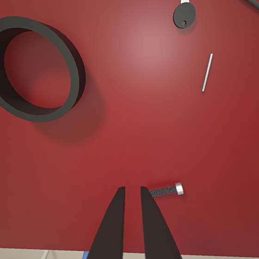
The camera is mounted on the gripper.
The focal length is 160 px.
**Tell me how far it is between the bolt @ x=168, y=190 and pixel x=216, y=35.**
18.8 cm.

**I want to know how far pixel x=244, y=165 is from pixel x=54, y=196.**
27.3 cm.

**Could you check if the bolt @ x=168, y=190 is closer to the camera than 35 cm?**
Yes.

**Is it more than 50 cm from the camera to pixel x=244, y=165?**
No.

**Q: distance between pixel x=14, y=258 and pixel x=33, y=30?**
224.1 cm.

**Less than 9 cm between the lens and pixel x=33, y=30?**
No.

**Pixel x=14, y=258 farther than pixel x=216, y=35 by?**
144.0 cm.

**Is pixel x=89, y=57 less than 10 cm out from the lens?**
No.

